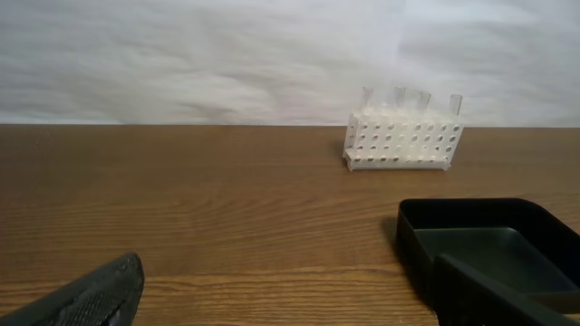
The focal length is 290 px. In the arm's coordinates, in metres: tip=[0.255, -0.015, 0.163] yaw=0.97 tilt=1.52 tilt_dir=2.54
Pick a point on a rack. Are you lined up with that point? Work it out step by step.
Rack: at (402, 140)
Where the gripper would land if lowered straight down: below the picture
Error right in the picture ≈ 0.182 m
Error up in the picture ≈ 0.361 m
Picture right, in the arm's axes = (cos(yaw), sin(yaw)) = (cos(0.97), sin(0.97)) = (0.565, 0.825)
Picture up, in the arm's axes = (-sin(yaw), cos(yaw)) = (-0.825, 0.565)
Move = error right × picture right + error up × picture up = 0.182 × (0.565, 0.825) + 0.361 × (-0.825, 0.565) = (-0.195, 0.354) m
New position = tip + move = (0.255, -0.015) + (-0.195, 0.354) = (0.060, 0.339) m
Length of the move = √((-0.195)² + 0.354²) = 0.404 m
Lined up (within 0.02 m)? 0.404 ≥ 0.02, so no
